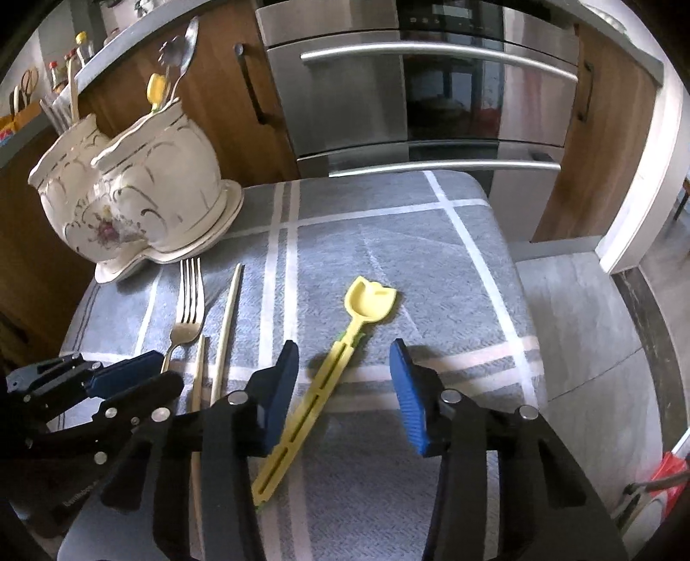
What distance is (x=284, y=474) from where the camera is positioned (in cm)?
9.9

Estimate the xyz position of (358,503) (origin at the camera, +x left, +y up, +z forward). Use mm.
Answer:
(-7, -97, 87)

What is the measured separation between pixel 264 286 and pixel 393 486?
0.454ft

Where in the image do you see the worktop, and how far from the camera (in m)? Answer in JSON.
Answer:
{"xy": [475, 281], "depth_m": 0.143}

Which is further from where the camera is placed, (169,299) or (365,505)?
(169,299)

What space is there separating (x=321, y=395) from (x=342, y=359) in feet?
0.067

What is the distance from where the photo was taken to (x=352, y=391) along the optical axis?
0.396 ft

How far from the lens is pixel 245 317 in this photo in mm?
156

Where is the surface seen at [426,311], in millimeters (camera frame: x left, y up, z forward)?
(-46, -16, 138)

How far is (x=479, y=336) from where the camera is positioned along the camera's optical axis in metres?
0.124

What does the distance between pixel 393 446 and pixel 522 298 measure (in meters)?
0.111

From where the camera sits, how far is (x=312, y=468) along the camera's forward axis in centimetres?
10.0

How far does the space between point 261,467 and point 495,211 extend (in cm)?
65.7

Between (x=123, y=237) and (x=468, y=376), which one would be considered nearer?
(x=468, y=376)

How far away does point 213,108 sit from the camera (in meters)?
0.338

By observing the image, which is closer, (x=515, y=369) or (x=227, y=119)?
(x=515, y=369)

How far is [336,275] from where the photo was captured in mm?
163

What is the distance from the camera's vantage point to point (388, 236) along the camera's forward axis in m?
0.175
